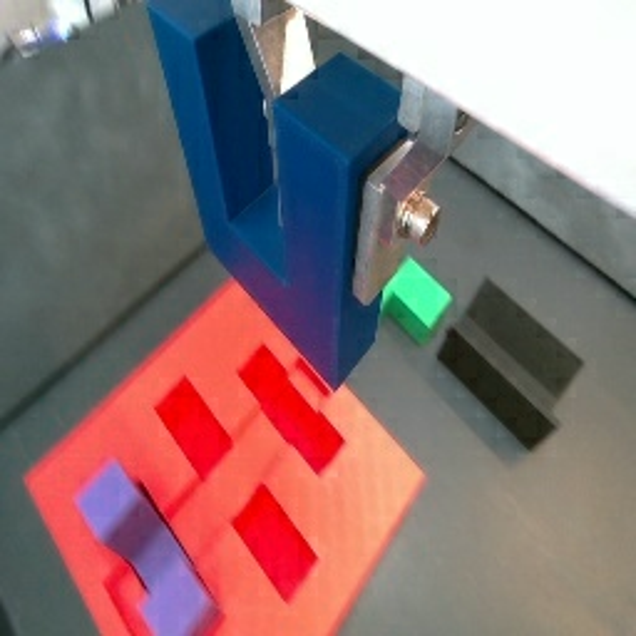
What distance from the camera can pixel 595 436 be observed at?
40.4 centimetres

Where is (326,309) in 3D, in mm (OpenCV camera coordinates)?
(7, -3, 157)

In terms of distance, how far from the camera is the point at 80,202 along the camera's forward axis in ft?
1.31

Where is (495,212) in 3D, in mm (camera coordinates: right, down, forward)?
(259, -114, 540)

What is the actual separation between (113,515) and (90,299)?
0.736ft

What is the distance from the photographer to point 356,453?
329mm

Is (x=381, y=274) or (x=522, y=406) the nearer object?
(x=381, y=274)

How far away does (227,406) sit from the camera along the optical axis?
0.34 m

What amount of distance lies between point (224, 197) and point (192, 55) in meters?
0.05

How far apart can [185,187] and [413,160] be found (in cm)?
39.4

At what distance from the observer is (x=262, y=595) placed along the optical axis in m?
0.28

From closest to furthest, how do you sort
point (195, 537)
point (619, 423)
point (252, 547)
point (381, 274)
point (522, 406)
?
point (381, 274) < point (195, 537) < point (252, 547) < point (522, 406) < point (619, 423)

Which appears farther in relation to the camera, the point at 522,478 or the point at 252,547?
the point at 522,478

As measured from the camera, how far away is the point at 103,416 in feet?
1.08

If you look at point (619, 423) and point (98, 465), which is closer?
point (98, 465)

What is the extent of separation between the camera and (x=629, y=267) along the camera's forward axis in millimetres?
480

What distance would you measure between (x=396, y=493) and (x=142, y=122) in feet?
1.27

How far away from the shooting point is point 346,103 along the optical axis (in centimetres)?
12.2

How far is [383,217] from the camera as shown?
0.389 ft

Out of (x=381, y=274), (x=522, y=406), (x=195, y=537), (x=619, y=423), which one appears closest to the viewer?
(x=381, y=274)

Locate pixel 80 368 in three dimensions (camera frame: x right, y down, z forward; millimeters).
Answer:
(-241, 38, 406)

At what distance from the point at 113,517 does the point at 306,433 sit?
0.15 m

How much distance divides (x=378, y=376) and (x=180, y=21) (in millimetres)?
329
